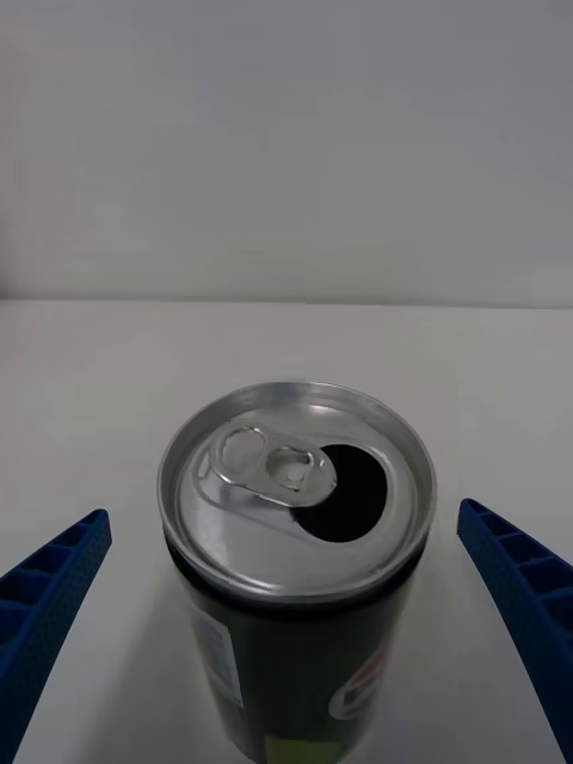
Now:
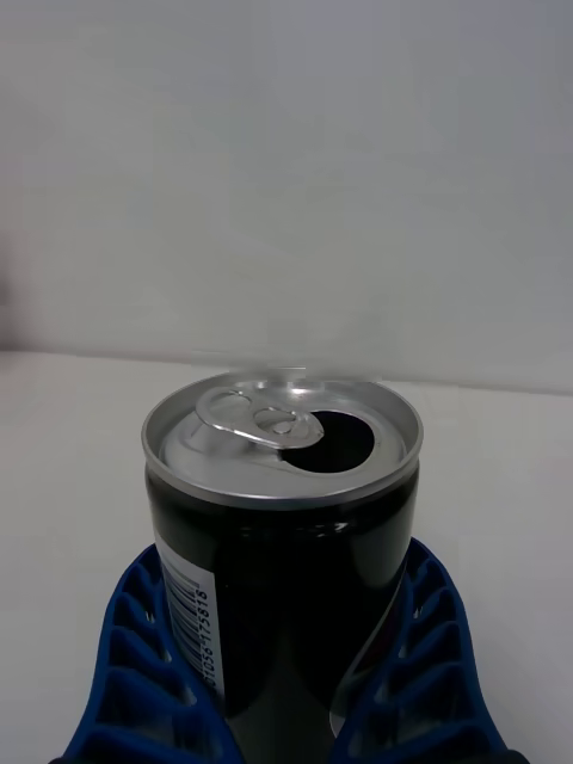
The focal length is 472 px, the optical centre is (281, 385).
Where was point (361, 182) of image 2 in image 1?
[339, 75]
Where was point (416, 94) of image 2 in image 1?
out of view
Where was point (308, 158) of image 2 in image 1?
[279, 51]
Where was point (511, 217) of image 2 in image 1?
[511, 104]
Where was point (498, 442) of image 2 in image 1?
[504, 357]
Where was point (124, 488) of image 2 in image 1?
[104, 421]
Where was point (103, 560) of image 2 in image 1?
[80, 490]
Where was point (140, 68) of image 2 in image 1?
out of view
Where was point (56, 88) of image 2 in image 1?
out of view
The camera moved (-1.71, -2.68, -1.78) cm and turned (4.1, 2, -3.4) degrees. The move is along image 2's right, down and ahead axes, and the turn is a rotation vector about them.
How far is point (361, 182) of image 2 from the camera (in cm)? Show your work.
Match in image 1: (339, 75)
Lens distortion: too large to triangulate
Depth by eye ≈ 29.7 cm
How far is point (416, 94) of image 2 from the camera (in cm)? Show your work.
Match in image 1: out of view, so can't triangulate
Depth by eye ≈ 26.8 cm
